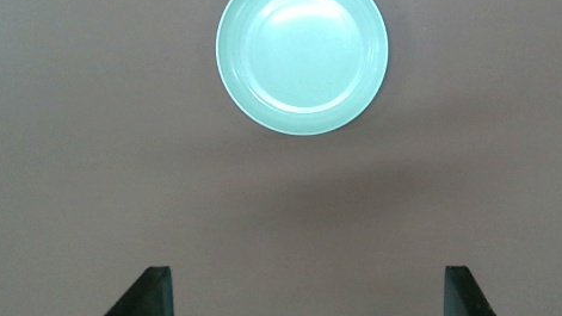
Relative to the jaws and in their own frame, the green plate at (302, 39) is 1.3 inches to the left, 4.0 inches up and 15.4 inches forward.
